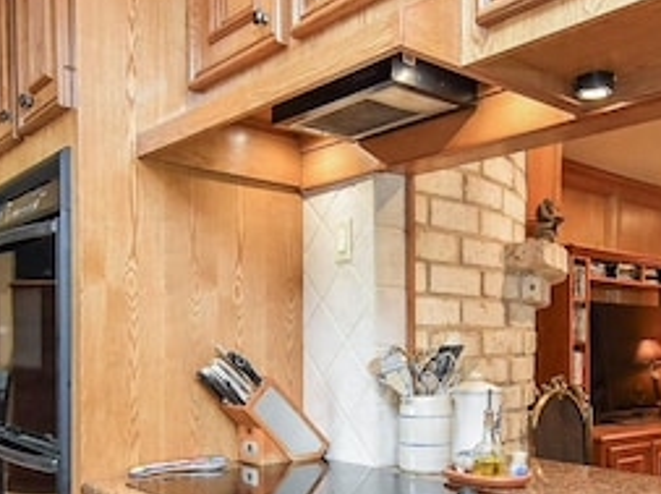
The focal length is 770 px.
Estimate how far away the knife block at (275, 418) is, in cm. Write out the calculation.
Endpoints: (266, 381), (309, 462)
Physical size ~ 23.4 cm
Size in the image = sqrt((309 - 266)**2 + (462 - 381)**2) = 92 px
Depth = focal length * physical size / size in the image = 770 * 23.4 / 92 = 195.8 cm
